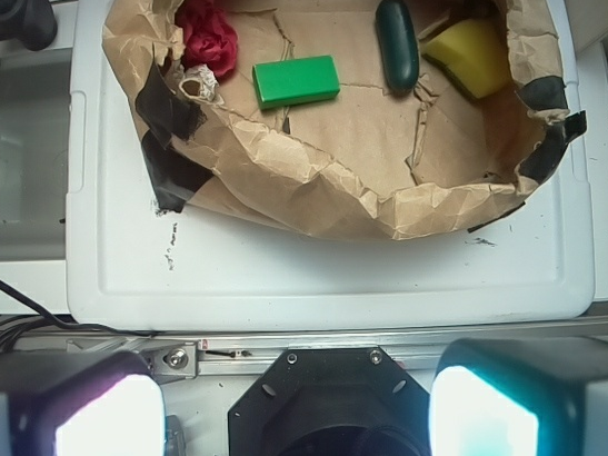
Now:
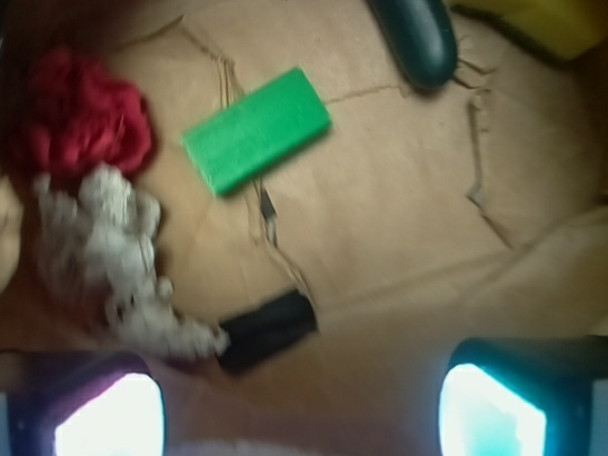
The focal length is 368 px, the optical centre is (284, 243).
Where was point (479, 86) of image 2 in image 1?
[427, 101]
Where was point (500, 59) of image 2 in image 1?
[442, 91]
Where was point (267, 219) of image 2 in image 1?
[284, 134]
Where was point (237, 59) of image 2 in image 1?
[297, 44]
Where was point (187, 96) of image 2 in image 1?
[261, 52]
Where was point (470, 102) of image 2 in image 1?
[420, 108]
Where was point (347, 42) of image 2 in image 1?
[360, 56]
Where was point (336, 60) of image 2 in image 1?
[351, 63]
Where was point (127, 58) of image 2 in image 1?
[235, 20]
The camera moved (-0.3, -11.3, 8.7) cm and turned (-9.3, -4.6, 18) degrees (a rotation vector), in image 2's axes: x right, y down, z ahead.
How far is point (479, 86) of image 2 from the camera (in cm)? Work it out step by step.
Same point in image 1: (427, 101)
Lens distortion: too large to triangulate
Depth by eye ≈ 16.1 cm
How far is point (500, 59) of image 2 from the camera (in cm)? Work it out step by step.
Same point in image 1: (442, 91)
Lens distortion: too large to triangulate
Depth by eye ≈ 15.9 cm
